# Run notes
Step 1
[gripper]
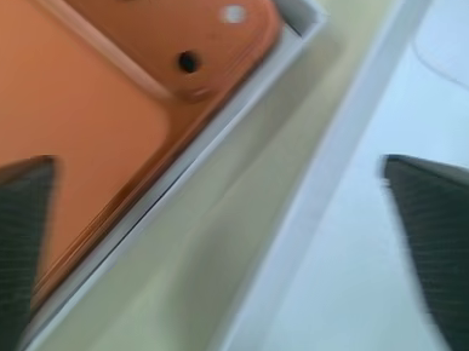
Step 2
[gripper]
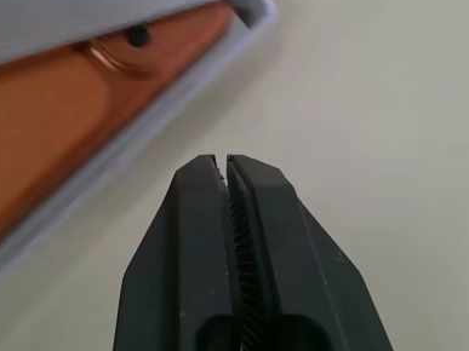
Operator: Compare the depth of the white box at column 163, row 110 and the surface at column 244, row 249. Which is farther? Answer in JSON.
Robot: {"estimate": "white box at column 163, row 110"}
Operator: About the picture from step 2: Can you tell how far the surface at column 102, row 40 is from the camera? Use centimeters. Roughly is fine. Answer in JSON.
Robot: {"estimate_cm": 13}
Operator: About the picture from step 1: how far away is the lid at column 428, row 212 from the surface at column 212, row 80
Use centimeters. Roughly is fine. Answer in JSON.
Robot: {"estimate_cm": 7}
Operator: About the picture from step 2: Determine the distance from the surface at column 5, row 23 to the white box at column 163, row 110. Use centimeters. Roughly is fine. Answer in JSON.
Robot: {"estimate_cm": 5}
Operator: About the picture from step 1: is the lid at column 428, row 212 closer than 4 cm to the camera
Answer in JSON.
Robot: {"estimate": false}
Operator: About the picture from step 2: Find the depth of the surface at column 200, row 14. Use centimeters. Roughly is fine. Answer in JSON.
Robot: {"estimate_cm": 14}
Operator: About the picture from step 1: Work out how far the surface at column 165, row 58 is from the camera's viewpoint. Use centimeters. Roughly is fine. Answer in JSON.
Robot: {"estimate_cm": 14}
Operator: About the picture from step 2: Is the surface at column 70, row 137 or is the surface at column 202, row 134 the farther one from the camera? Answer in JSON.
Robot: {"estimate": "surface at column 202, row 134"}
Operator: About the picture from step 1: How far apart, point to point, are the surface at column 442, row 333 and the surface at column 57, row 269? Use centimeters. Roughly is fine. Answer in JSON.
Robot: {"estimate_cm": 9}
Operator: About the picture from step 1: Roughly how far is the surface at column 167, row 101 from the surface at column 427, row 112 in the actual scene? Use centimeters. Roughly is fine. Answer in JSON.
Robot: {"estimate_cm": 9}
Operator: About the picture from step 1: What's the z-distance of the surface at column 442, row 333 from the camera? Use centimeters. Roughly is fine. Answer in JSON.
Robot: {"estimate_cm": 9}
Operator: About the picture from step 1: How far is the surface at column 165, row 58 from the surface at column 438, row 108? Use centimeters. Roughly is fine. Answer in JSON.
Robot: {"estimate_cm": 9}
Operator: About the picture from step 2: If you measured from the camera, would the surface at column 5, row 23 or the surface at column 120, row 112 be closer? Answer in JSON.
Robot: {"estimate": "surface at column 5, row 23"}
